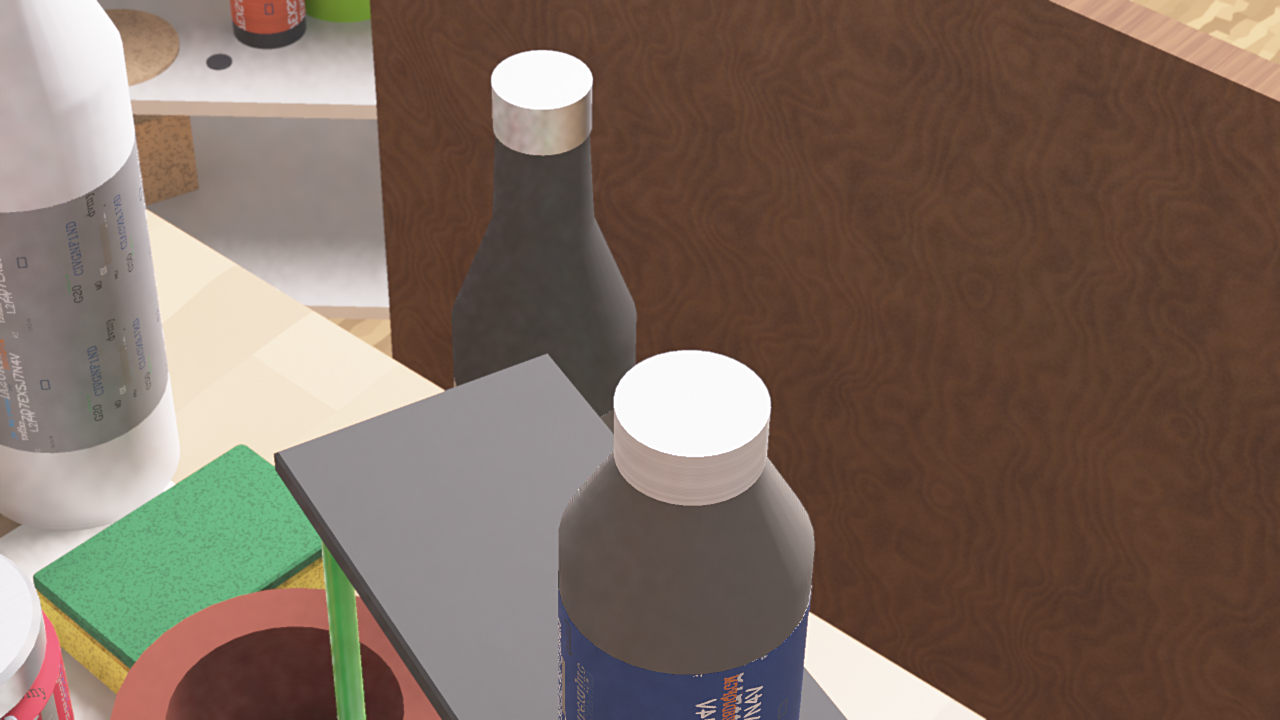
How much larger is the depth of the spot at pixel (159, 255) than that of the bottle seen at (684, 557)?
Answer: 56.5 centimetres
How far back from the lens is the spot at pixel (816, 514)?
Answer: 118.1 centimetres
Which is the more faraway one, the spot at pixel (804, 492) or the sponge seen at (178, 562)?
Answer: the spot at pixel (804, 492)
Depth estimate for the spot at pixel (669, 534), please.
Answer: 48.2 centimetres
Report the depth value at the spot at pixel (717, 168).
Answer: 110.0 centimetres
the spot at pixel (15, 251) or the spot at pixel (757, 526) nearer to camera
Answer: the spot at pixel (757, 526)
